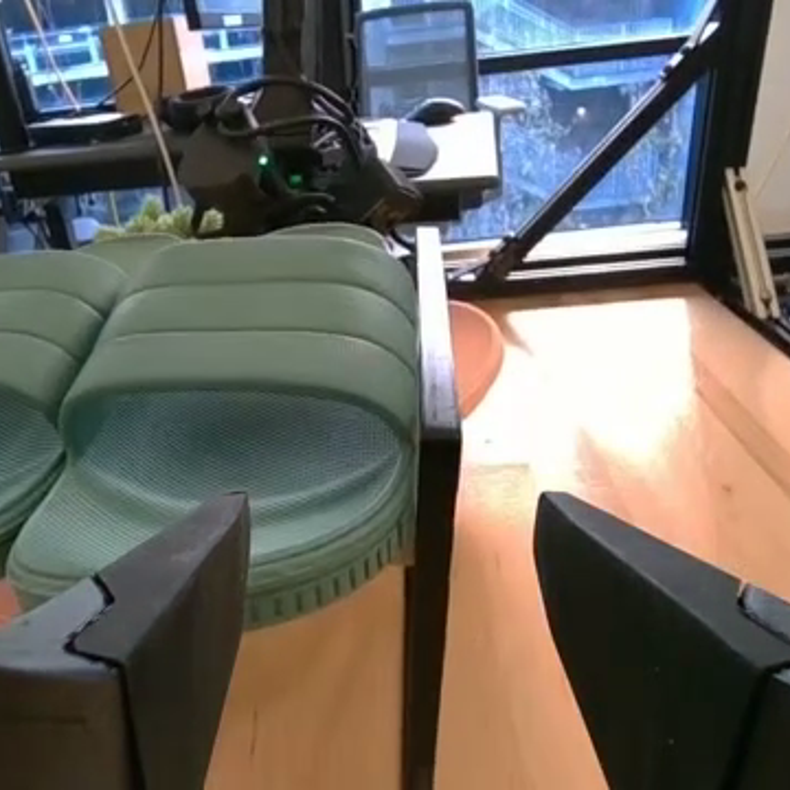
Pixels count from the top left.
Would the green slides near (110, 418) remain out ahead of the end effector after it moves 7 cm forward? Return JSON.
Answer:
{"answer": true}
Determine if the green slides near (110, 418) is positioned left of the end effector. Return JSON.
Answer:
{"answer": true}
